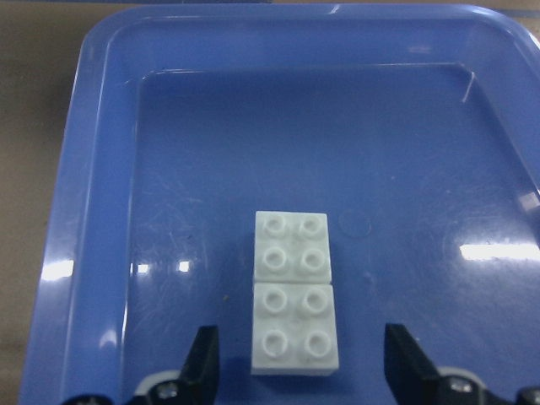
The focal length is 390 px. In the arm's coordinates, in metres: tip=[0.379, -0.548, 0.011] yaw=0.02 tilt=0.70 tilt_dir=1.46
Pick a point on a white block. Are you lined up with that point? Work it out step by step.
White block: pixel (295, 339)
Going straight down, the gripper lands at: (300, 343)
Error right in the picture ≈ -0.004 m
Error up in the picture ≈ -0.001 m
Picture right, in the arm's axes = (cos(yaw), sin(yaw)) = (cos(0.02), sin(0.02)) = (1.000, 0.020)
Picture up, in the arm's axes = (-sin(yaw), cos(yaw)) = (-0.020, 1.000)
Move = error right × picture right + error up × picture up = -0.004 × (1.000, 0.020) + (-0.001) × (-0.020, 1.000) = (-0.004, -0.001) m
New position = tip + move = (0.379, -0.548) + (-0.004, -0.001) = (0.375, -0.549) m
Length of the move = √((-0.004)² + (-0.001)²) = 0.004 m
Lined up (within 0.02 m)? 0.004 < 0.02, so yes
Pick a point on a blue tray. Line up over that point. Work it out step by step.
Blue tray: pixel (386, 118)
Going straight down, the gripper lands at: (300, 343)
Error right in the picture ≈ 0.060 m
Error up in the picture ≈ 0.132 m
Picture right, in the arm's axes = (cos(yaw), sin(yaw)) = (cos(0.02), sin(0.02)) = (1.000, 0.020)
Picture up, in the arm's axes = (-sin(yaw), cos(yaw)) = (-0.020, 1.000)
Move = error right × picture right + error up × picture up = 0.060 × (1.000, 0.020) + 0.132 × (-0.020, 1.000) = (0.057, 0.133) m
New position = tip + move = (0.379, -0.548) + (0.057, 0.133) = (0.436, -0.415) m
Length of the move = √(0.057² + 0.133²) = 0.145 m
Already lined up (within 0.02 m)? 0.145 ≥ 0.02, so no
